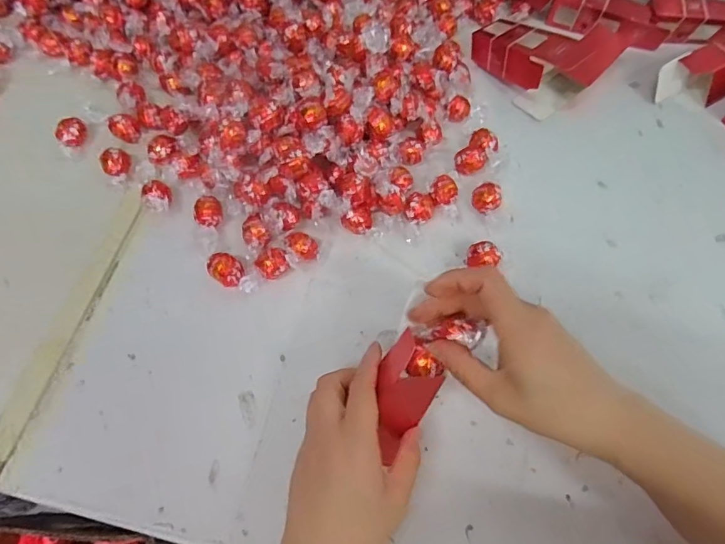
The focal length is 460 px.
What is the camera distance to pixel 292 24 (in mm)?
517

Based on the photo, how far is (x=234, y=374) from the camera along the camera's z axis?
40.3 centimetres

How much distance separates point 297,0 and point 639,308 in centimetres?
53.1

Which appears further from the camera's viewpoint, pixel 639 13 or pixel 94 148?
pixel 639 13

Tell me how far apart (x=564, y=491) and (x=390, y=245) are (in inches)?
10.04

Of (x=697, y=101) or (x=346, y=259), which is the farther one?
(x=697, y=101)

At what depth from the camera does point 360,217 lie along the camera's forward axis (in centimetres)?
44.6

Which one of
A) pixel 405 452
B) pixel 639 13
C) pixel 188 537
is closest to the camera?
pixel 405 452

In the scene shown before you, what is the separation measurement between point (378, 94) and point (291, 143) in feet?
0.351

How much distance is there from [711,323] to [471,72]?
36.3cm

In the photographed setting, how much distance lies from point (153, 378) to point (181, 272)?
10.0 centimetres

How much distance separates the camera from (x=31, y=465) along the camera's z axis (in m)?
0.370

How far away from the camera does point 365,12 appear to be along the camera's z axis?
1.904 ft

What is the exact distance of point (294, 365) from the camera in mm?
408

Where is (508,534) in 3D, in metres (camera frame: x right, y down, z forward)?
(0.112, 0.201, 0.355)

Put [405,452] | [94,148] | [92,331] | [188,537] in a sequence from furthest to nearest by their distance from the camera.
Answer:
[94,148] → [92,331] → [188,537] → [405,452]

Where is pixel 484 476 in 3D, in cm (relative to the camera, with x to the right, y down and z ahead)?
(9.7, 16.3, 37.0)

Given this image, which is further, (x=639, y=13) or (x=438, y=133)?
(x=639, y=13)

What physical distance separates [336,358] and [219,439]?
117 mm

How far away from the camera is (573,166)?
498 millimetres

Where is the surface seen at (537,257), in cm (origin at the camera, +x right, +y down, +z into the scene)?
(17.3, -1.4, 45.6)

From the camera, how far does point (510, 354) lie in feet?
0.869

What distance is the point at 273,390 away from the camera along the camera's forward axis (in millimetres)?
398
